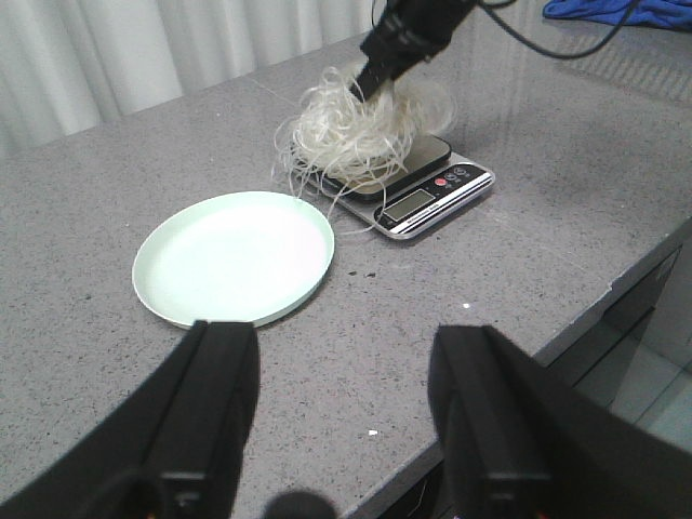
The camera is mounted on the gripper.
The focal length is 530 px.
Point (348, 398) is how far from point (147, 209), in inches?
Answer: 13.1 inches.
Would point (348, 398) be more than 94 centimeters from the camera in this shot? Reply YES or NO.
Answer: NO.
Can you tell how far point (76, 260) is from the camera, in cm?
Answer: 52.7 centimeters.
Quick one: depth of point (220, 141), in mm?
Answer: 694 millimeters.
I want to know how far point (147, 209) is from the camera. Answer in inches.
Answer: 23.1 inches.
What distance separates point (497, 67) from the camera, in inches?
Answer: 32.0 inches.
